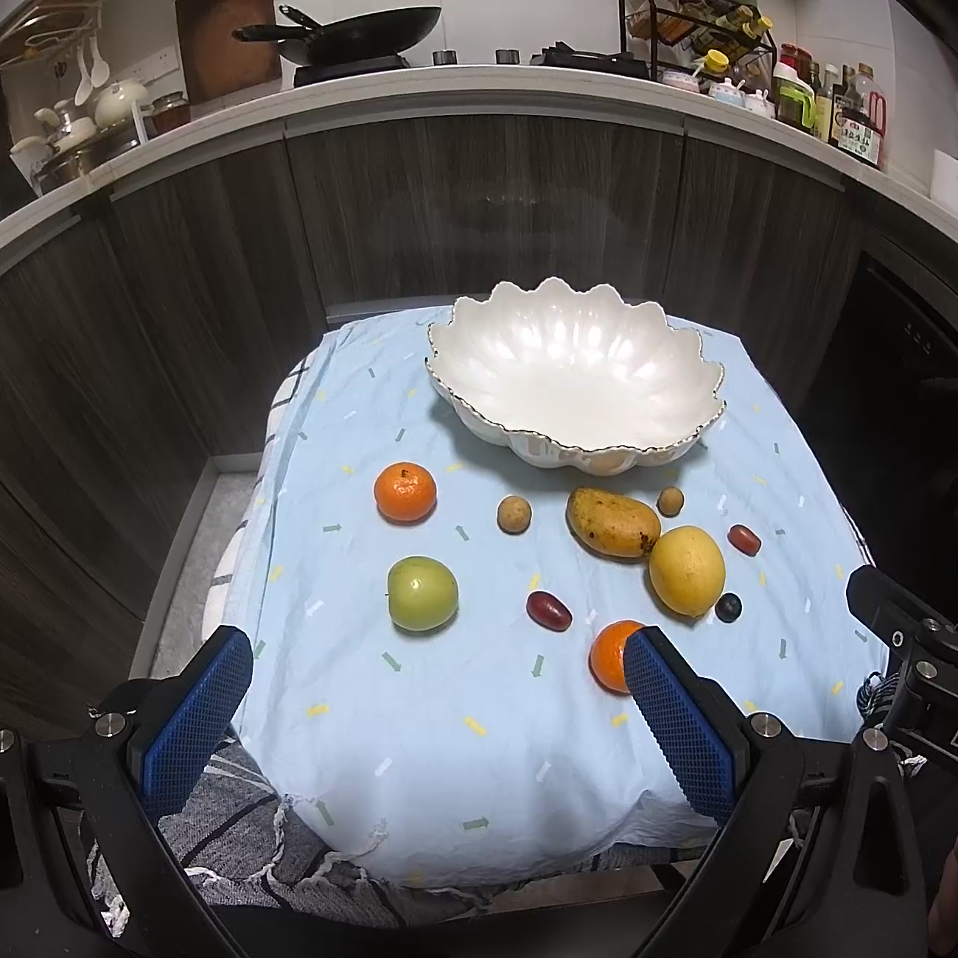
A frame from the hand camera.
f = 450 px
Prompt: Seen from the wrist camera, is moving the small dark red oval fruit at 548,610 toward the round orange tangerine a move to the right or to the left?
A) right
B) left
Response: B

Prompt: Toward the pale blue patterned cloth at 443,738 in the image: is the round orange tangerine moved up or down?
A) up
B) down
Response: B

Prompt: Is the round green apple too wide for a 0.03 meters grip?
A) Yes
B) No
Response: A

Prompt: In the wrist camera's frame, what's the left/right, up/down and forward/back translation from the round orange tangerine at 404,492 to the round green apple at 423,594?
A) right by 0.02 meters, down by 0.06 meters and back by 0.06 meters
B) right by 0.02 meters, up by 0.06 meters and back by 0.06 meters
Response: A

